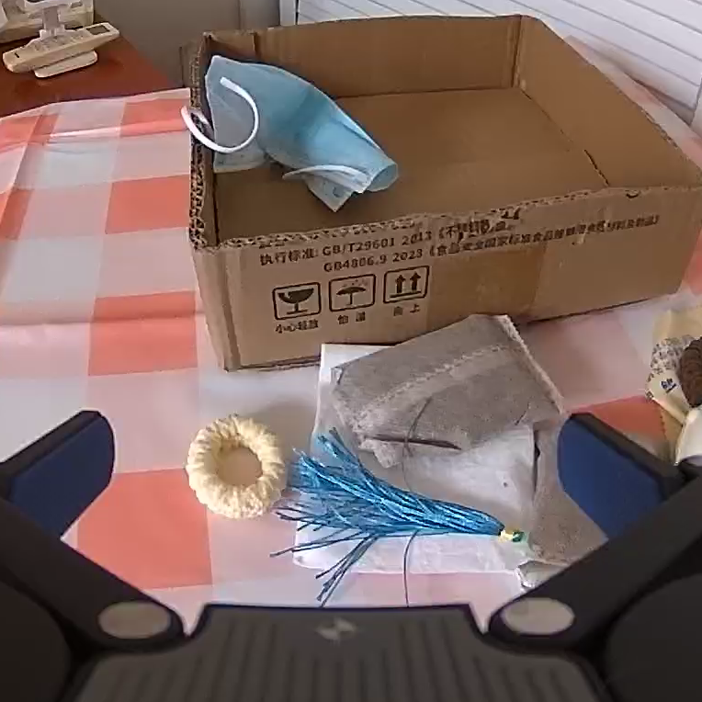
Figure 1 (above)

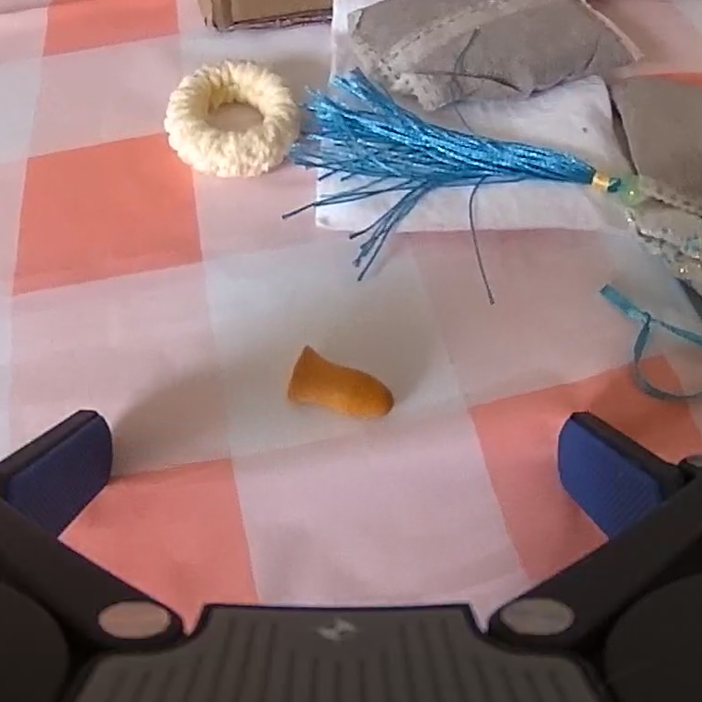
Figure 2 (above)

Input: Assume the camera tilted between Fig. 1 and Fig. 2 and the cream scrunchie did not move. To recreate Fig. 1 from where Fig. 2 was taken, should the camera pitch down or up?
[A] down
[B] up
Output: B
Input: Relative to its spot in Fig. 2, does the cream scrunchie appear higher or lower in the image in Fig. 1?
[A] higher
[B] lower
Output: B
